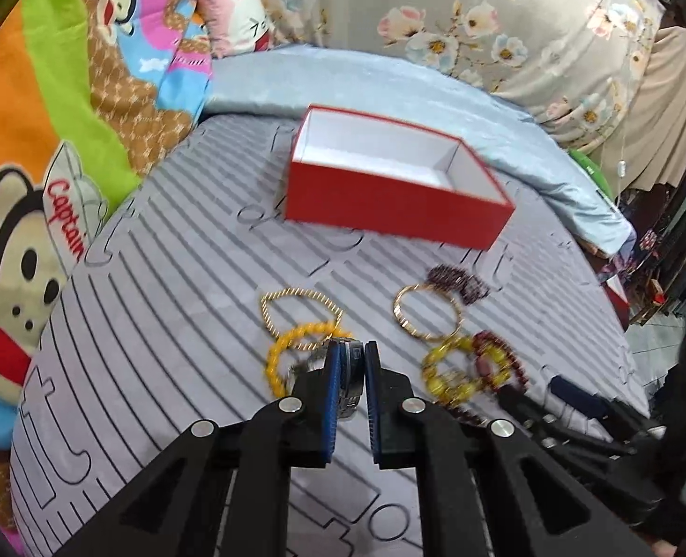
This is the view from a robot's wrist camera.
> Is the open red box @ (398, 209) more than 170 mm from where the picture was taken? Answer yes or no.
yes
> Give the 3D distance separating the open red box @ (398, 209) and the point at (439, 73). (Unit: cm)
Somewhere around 112.1 cm.
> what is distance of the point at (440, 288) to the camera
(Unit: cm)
Roughly 24.9 cm from the viewpoint.
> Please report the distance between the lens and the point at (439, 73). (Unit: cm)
The depth is 94.8 cm.
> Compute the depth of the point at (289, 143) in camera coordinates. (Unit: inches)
It's about 14.8 in away.
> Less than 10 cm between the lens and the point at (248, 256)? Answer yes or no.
no
